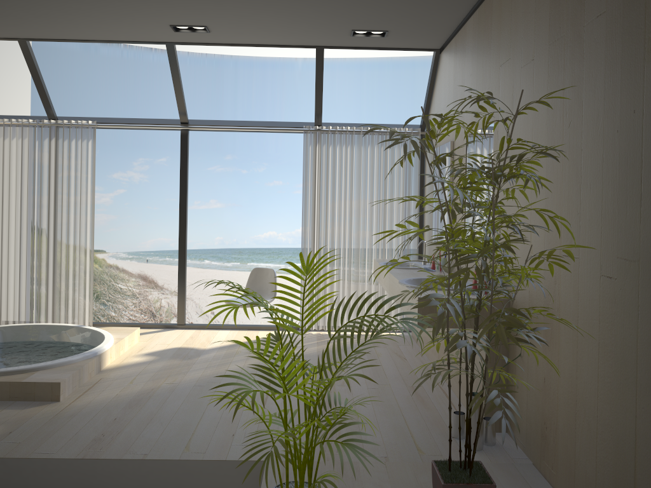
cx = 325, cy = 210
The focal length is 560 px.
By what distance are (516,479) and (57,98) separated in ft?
47.1

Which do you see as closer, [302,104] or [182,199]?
[182,199]

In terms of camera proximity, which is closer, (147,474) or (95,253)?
(147,474)

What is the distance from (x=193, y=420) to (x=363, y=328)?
2638 mm

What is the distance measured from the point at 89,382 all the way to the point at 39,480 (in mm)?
1241

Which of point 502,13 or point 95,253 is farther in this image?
point 95,253

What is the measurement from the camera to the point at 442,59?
510 centimetres

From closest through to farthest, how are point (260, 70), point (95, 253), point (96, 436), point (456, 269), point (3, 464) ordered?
1. point (3, 464)
2. point (96, 436)
3. point (456, 269)
4. point (95, 253)
5. point (260, 70)

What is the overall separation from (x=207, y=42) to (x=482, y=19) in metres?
2.48

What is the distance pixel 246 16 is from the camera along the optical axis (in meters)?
4.37

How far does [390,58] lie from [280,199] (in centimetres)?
504

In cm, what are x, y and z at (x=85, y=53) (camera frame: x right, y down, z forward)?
(-619, -404, 1452)

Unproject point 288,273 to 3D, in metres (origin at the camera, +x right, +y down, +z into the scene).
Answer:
(-1.06, 1.81, 16.10)

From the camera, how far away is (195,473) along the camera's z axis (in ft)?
9.25

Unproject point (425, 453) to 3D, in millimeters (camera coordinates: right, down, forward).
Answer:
(525, 1276, 2953)

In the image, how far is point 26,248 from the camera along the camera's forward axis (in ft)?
18.5

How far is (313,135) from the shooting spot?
573 centimetres

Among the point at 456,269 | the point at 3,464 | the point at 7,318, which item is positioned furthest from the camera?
the point at 7,318

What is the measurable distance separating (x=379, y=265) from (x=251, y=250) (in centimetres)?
1121

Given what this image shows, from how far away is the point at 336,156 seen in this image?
5684 millimetres

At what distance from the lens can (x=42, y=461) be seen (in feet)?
9.20

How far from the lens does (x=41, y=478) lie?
2804 millimetres

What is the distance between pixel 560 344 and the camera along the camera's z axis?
101 inches
